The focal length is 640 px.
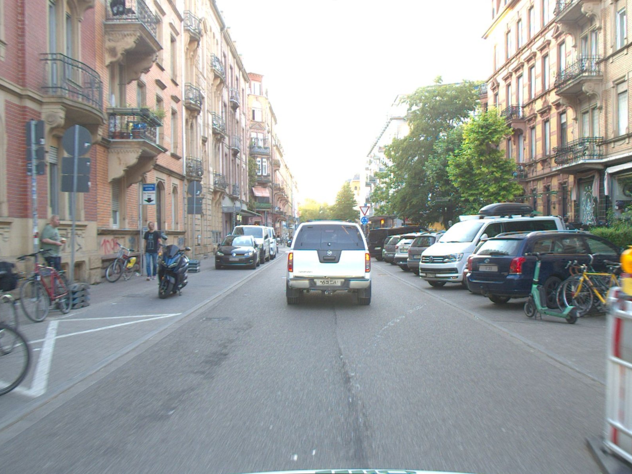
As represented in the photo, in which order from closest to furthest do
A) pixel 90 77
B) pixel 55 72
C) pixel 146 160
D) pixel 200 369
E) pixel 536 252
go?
pixel 200 369 < pixel 536 252 < pixel 55 72 < pixel 90 77 < pixel 146 160

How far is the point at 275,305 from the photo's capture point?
13.5 metres

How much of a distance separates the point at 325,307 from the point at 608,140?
20.7 m

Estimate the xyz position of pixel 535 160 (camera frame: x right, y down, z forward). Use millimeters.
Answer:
(13255, -4410, 38168)

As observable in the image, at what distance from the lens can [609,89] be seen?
93.9ft

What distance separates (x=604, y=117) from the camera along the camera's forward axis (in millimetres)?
28936

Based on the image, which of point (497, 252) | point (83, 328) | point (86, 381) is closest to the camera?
point (86, 381)

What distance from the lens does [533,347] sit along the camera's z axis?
8944 mm

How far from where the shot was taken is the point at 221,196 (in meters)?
43.1

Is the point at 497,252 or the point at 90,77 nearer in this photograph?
the point at 497,252

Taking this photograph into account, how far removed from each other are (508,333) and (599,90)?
2309 cm

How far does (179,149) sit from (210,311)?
1954 centimetres

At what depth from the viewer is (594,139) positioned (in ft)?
100

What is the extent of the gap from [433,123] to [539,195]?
1256 cm

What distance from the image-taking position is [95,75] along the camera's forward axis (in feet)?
55.5

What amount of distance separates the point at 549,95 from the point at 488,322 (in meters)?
28.4

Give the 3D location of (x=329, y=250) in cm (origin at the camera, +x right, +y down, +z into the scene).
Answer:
(28, 26, 1288)

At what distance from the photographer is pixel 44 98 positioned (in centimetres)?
1520

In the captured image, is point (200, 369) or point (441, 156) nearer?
point (200, 369)

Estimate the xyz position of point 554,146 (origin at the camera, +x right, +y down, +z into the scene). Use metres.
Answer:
(12.02, -4.35, 31.83)

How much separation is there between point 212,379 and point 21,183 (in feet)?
32.3

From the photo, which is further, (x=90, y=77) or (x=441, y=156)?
(x=441, y=156)

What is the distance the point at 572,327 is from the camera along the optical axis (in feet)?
33.1
